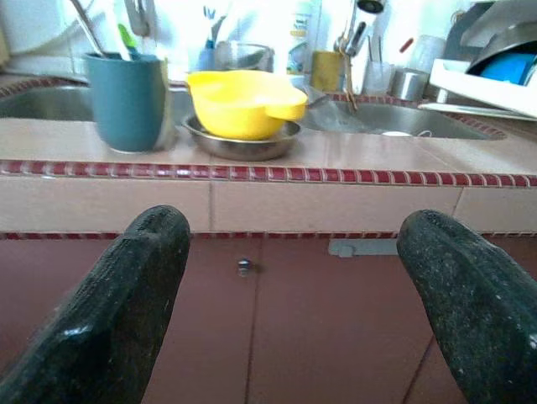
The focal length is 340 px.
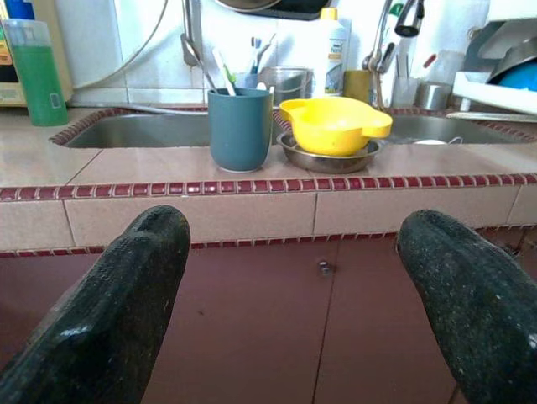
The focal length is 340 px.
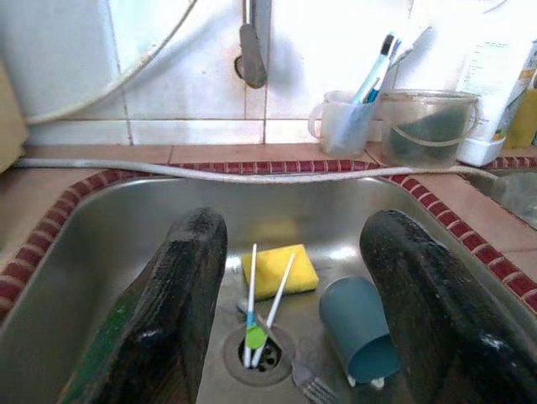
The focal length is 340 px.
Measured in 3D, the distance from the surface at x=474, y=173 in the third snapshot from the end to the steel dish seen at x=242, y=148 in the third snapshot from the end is 27.4 cm.
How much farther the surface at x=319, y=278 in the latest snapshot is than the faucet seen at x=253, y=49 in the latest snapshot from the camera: 10.9 cm.
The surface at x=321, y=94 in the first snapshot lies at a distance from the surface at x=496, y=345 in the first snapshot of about 75.5 cm.
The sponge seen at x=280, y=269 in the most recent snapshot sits 45.8 cm from the camera.
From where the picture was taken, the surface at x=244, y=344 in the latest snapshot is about 39.1 cm away.
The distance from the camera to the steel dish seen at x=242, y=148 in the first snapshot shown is 35.0 cm.
